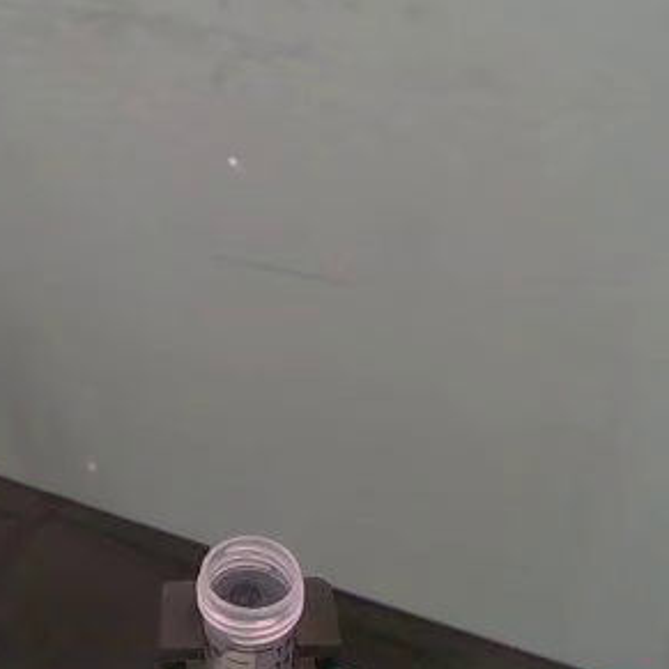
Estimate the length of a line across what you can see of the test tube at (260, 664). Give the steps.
Real span ≈ 1.4 cm
Edges: (208, 664), (293, 664)
Span in the image = 293 − 208 = 85 px
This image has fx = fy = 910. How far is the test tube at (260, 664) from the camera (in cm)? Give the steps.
Depth = focal length × real span ÷ span in the image = 910 × 1.4 ÷ 85 = 15.0 cm
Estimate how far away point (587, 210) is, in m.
0.61
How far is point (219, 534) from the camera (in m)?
0.87
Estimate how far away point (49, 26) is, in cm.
72.2
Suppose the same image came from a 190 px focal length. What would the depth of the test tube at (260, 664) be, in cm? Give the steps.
Depth = focal length × real span ÷ span in the image = 190 × 1.4 ÷ 85 = 3.1 cm
